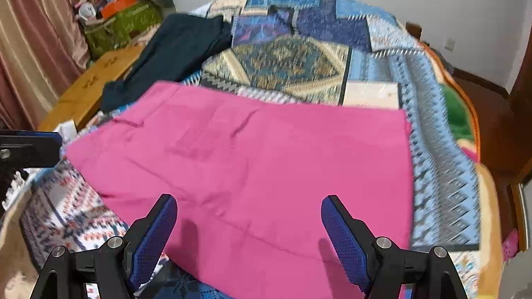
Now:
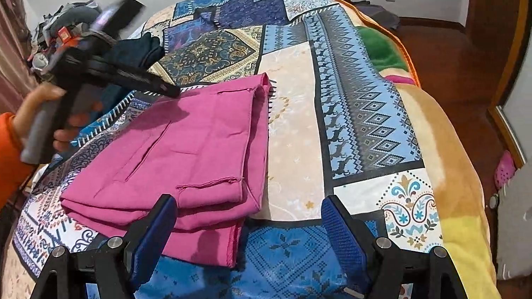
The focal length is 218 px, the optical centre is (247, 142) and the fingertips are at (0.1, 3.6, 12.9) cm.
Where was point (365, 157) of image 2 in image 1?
[442, 232]
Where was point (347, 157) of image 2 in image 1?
[429, 228]
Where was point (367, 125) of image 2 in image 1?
[449, 201]
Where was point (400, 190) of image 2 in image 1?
[460, 267]
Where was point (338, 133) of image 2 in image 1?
[426, 202]
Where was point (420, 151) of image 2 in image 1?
[480, 236]
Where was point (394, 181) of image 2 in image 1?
[458, 259]
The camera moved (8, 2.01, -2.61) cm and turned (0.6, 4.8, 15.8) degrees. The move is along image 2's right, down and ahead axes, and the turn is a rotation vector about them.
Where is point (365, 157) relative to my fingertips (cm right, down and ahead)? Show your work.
Same point in image 1: (442, 232)
Lens distortion: too large to triangulate
Depth ~ 16.1 cm
Right of the camera ~ 9.7 cm
Down from the camera ~ 1.3 cm
From the fingertips = (right, down, depth) - fingertips = (9.7, 1.3, 16.1) - (0.1, 3.6, 12.9) = (9.6, -2.3, 3.2) cm
Would closing now pinch that exact spot? no
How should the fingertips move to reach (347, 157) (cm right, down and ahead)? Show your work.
Same point in image 1: (429, 228)
Lens distortion: too large to triangulate
Depth ~ 17.1 cm
Right of the camera ~ 8.5 cm
Down from the camera ~ 1.3 cm
From the fingertips = (right, down, depth) - fingertips = (8.5, 1.3, 17.1) - (0.1, 3.6, 12.9) = (8.4, -2.3, 4.2) cm
Would closing now pinch that exact spot? no
